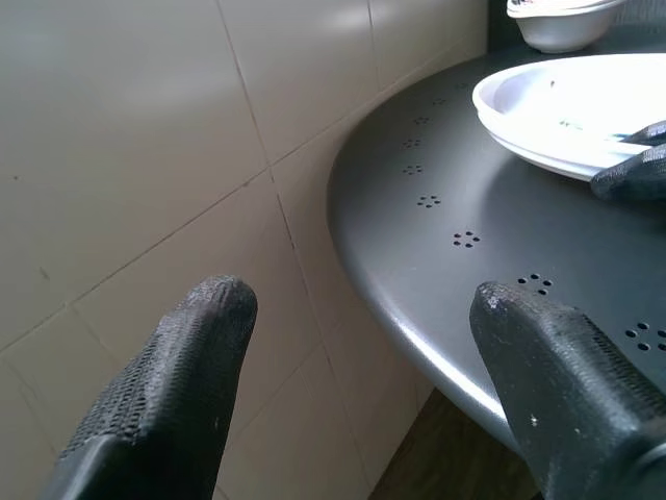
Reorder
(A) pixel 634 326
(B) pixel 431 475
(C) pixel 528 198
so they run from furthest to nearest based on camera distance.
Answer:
(B) pixel 431 475 > (C) pixel 528 198 > (A) pixel 634 326

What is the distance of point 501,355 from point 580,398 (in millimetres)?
27

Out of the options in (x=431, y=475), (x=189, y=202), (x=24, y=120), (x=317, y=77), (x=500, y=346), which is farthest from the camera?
(x=431, y=475)

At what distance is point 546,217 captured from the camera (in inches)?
10.57

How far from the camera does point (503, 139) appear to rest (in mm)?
286

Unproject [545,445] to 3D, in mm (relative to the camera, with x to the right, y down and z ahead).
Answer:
(35, 32, 71)

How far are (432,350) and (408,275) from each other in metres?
0.058

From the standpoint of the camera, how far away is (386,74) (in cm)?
51.6

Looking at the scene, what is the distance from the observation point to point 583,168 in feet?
0.820

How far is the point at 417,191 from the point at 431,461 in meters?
0.698

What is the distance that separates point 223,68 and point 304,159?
0.412 ft

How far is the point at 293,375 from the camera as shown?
0.511 metres

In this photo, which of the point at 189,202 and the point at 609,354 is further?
the point at 189,202

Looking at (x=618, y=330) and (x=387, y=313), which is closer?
(x=618, y=330)

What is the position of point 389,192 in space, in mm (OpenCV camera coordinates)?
(42, -47, 339)

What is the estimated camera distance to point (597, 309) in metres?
0.208

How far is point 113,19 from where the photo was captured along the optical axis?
0.859 ft

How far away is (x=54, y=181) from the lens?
257mm

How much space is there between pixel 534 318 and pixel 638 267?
0.188 m

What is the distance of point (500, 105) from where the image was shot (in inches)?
13.62

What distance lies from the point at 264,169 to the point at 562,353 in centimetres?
35.4

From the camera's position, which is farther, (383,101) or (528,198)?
(383,101)

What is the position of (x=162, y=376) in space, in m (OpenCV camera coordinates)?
(-0.026, 0.019, 0.064)
